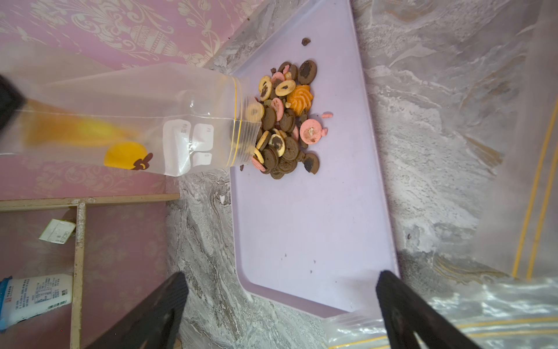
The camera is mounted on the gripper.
Input: Specify the displacement of the fingertips to the cookies seen at x=284, y=127, resolved along the gripper's left-right, up-down and forward-back axes. Give it in cm. Don't use digits.
Output: right by zero centimetres, then up by two centimetres, then forward by twenty-one centimetres
Input: Determine the left-right offset of the lavender tray seen at x=316, y=226 from the fingertips. Give it in cm. Don't use digits.
Output: right by five centimetres
Input: How far in front of the end effector tip, along its axis, is the lavender tray seen at x=316, y=226 (cm)? Don't use digits.
Output: fourteen centimetres
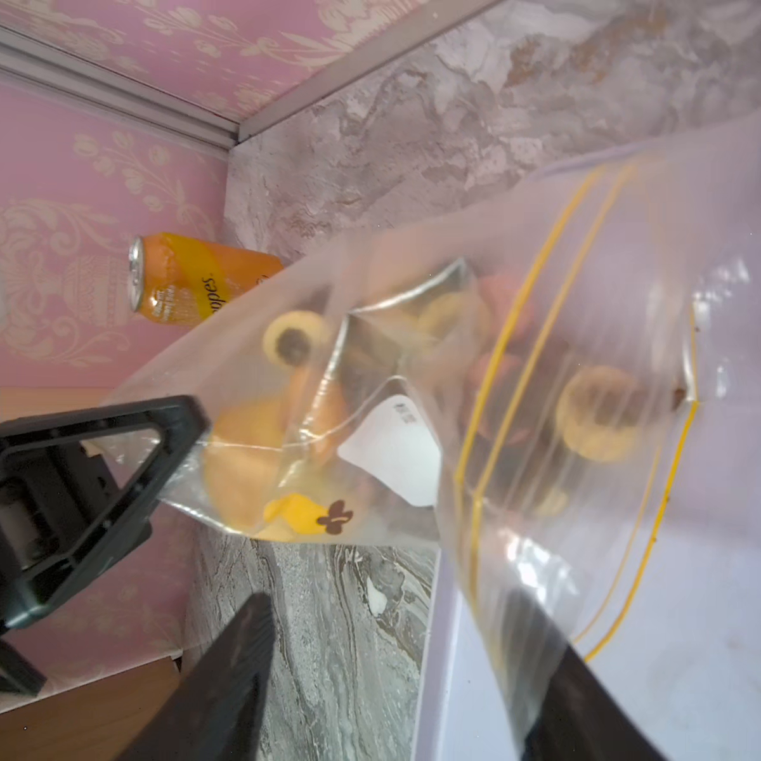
Input: Specify the displacement of the fingertips to the orange can seen at x=195, y=284, resolved along the gripper's left-right, up-down and forward-back axes. Give it in cm. Don't use digits.
Output: left by fourteen centimetres, then up by zero centimetres, then forward by twenty-five centimetres
